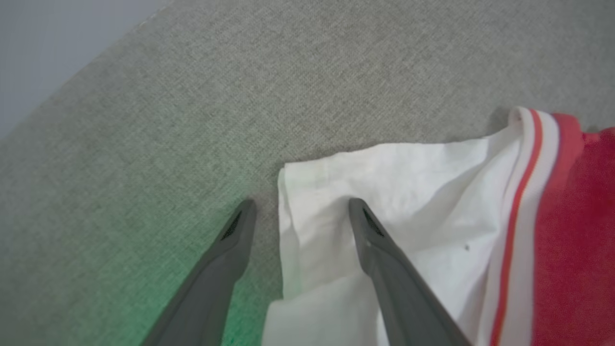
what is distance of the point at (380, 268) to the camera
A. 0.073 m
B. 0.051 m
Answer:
A
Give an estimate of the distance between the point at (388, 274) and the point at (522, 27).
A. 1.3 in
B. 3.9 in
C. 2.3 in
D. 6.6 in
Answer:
D
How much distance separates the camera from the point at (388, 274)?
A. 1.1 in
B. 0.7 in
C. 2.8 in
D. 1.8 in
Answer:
C
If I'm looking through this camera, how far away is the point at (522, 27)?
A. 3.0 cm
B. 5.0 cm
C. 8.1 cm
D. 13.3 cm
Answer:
D
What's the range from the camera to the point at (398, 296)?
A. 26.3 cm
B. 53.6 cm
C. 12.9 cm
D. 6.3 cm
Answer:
D
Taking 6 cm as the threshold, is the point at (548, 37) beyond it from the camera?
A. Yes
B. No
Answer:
A
